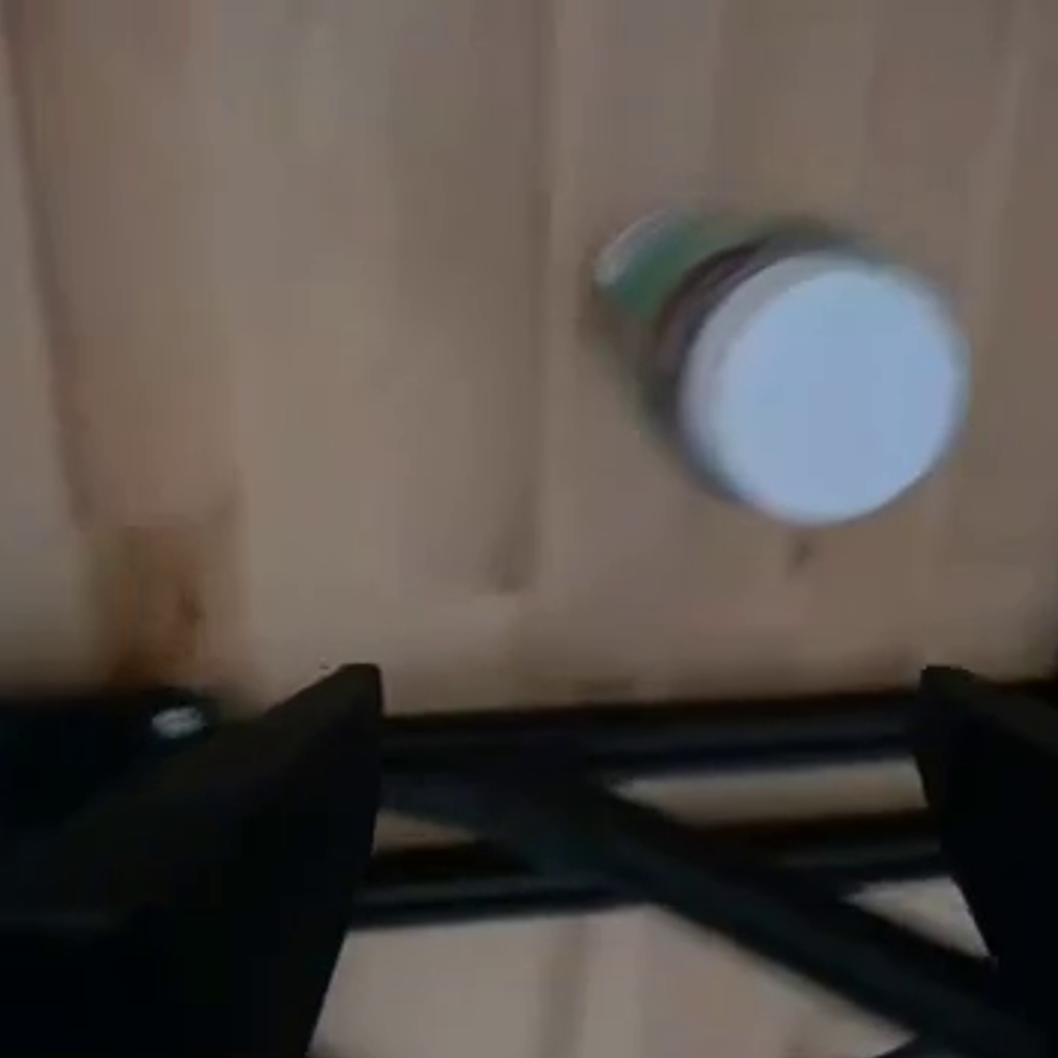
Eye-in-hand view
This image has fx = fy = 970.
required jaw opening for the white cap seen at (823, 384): 5 centimeters
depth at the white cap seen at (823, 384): 19 centimeters
